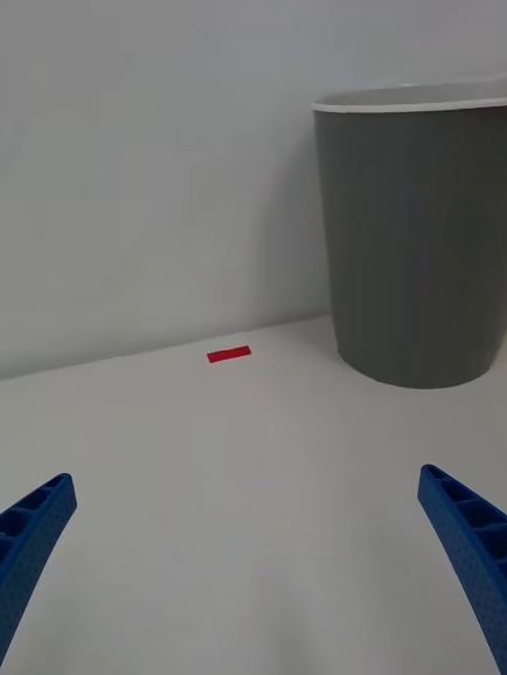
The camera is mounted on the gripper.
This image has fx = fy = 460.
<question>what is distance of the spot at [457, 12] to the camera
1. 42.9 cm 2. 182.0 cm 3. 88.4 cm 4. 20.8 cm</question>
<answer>1</answer>
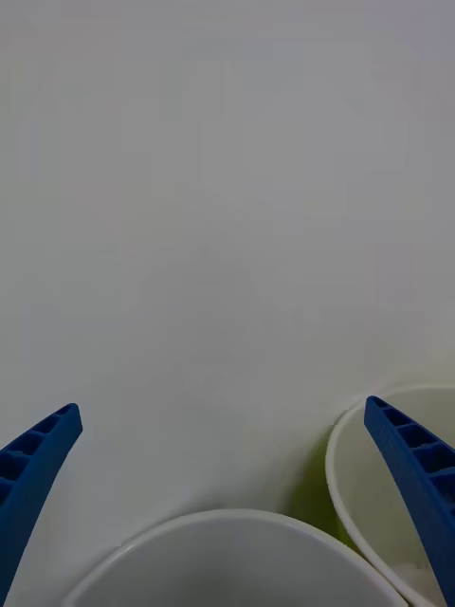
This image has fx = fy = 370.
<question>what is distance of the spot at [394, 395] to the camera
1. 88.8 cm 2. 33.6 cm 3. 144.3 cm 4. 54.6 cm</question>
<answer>2</answer>
